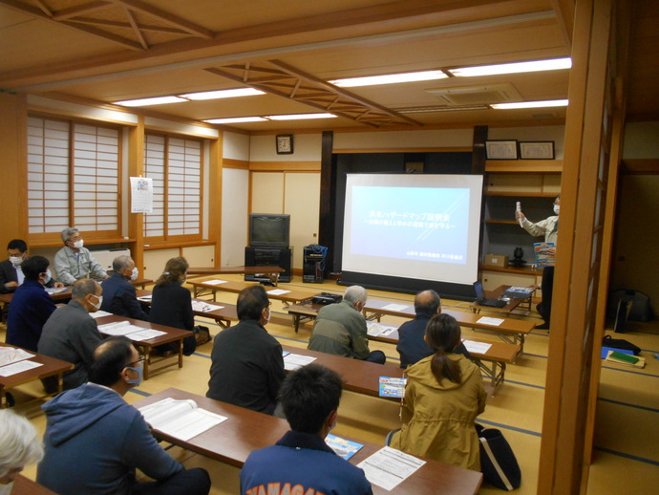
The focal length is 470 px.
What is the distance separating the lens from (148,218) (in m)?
8.27

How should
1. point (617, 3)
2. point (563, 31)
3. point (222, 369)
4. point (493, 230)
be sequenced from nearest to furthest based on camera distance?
point (617, 3), point (222, 369), point (563, 31), point (493, 230)

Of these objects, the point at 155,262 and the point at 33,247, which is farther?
the point at 155,262

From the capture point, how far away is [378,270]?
825cm

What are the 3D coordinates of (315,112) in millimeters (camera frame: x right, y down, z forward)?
(-210, -2049, 7176)

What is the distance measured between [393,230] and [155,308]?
4605mm

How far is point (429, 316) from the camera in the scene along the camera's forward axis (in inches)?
127

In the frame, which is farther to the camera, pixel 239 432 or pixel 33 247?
pixel 33 247

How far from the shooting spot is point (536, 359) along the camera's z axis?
16.4 ft

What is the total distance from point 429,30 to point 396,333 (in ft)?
8.17

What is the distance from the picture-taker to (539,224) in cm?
652

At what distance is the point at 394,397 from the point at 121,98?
601cm

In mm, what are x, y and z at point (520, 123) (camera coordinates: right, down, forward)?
(2977, -1923, 7359)

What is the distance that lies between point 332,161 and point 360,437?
6.57 meters

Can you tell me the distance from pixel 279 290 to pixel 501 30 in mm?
3883

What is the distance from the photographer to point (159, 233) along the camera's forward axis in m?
8.50

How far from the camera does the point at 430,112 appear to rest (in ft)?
22.3

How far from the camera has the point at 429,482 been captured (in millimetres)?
1829

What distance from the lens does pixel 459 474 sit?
74.7 inches

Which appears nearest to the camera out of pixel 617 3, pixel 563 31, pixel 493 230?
pixel 617 3

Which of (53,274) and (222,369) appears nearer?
(222,369)

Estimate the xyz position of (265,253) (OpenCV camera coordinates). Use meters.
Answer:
(-1.22, 0.12, 8.94)

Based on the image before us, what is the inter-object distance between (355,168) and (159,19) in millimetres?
6220
